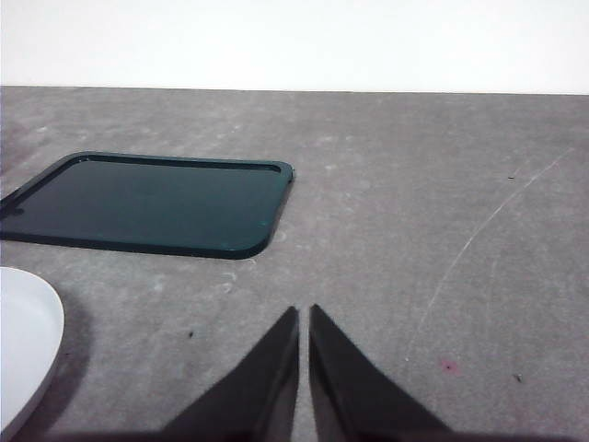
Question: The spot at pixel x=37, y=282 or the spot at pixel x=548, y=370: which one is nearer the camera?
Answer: The closer one is the spot at pixel x=548, y=370.

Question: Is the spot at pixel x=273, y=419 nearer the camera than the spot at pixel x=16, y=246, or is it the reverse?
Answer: The spot at pixel x=273, y=419 is nearer.

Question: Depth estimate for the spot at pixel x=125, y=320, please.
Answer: Roughly 278 millimeters from the viewpoint.

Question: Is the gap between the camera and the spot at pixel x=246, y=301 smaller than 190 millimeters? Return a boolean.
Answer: False

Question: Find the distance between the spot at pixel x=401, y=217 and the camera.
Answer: Maybe 372 millimeters.

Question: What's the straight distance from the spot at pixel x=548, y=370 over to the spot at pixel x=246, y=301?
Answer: Around 189 millimeters, point to point.

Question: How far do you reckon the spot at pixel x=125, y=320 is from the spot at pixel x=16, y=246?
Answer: About 151 millimeters.

